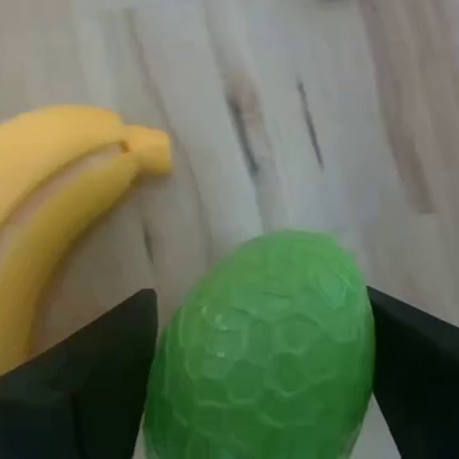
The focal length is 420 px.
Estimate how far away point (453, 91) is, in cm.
12.9
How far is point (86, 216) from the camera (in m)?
0.11
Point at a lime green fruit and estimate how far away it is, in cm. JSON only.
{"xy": [262, 343], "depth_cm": 7.6}
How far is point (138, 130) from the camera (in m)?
0.11
